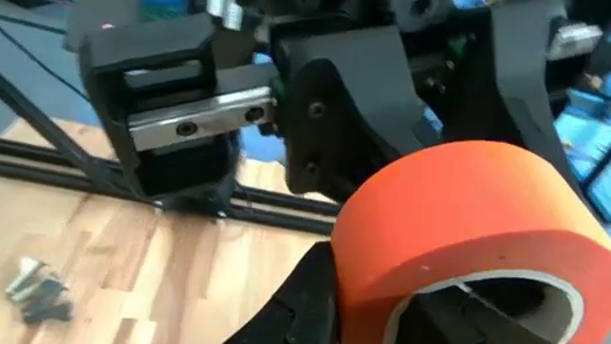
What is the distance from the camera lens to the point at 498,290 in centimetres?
9.3

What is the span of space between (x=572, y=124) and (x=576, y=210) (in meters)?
4.47

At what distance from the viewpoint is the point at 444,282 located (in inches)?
2.96

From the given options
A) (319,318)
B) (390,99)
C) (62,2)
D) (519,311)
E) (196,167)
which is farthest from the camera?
(62,2)

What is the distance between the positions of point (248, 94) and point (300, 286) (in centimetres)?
7.1

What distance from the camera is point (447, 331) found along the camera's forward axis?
2.42 inches

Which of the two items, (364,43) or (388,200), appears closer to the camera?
(388,200)

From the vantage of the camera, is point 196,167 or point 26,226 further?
point 26,226

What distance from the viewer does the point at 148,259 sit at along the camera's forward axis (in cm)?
66.1

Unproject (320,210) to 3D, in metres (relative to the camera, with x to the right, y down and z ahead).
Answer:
(0.031, 0.073, 0.828)

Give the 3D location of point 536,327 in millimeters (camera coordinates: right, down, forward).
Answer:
(51, 34, 91)

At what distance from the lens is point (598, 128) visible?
3728mm

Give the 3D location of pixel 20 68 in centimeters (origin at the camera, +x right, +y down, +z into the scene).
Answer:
(-156.4, -56.7, 243.0)

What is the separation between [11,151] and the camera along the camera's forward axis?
75.3cm

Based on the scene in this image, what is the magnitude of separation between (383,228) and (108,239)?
681mm

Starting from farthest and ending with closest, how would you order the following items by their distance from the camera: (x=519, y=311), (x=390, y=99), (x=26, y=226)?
1. (x=26, y=226)
2. (x=390, y=99)
3. (x=519, y=311)

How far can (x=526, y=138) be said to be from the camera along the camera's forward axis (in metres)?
0.11

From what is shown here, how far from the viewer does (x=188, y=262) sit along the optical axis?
67.5 cm

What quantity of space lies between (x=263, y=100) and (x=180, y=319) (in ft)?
1.76

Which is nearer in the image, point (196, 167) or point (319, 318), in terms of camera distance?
point (319, 318)

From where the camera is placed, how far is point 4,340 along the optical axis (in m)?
0.52

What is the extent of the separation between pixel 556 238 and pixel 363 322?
3.7cm

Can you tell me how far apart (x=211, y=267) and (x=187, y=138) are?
22.84 inches
